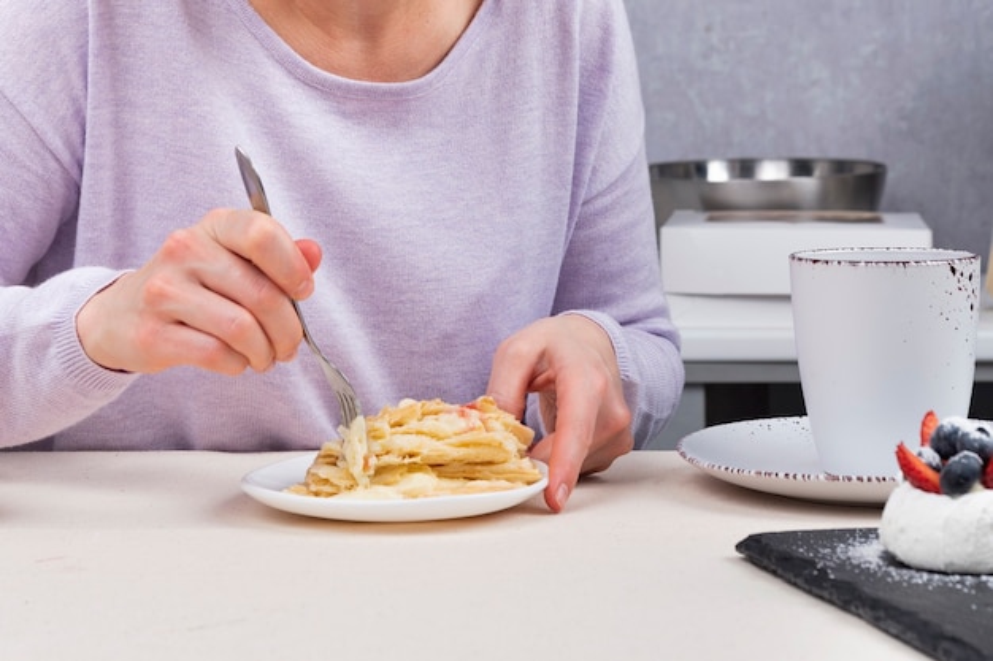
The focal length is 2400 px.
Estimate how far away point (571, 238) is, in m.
1.833
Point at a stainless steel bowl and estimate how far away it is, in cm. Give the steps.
Position in the image: (766, 184)
Edge pixels: (652, 187), (884, 184)
Apparent size = sqrt((884 - 652)^2 + (187 - 184)^2) = 232 px
Actual size: about 23.8 cm
Depth = focal length * actual size / apparent size = 2400 * 23.8 / 232 = 246.2 cm
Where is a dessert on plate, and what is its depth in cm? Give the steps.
Position in the image: (425, 454)
Edge pixels: (289, 489), (530, 441)
Apparent size = sqrt((530 - 289)^2 + (489 - 441)^2) = 246 px
Actual size: about 14.3 cm
Depth = focal length * actual size / apparent size = 2400 * 14.3 / 246 = 139.5 cm
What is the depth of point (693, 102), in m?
2.802
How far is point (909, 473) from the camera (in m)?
1.257
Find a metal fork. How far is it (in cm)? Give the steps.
Position in the image: (324, 363)
Edge pixels: (235, 148), (349, 424)
Apparent size = sqrt((349 - 235)^2 + (424 - 148)^2) = 299 px
Actual size: about 17.7 cm
Depth = focal length * actual size / apparent size = 2400 * 17.7 / 299 = 142.1 cm
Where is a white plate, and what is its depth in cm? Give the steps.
Position in the image: (375, 511)
Edge pixels: (245, 492), (540, 492)
Apparent size = 540 - 245 = 295 px
Actual size: about 16.4 cm
Depth = focal length * actual size / apparent size = 2400 * 16.4 / 295 = 133.4 cm
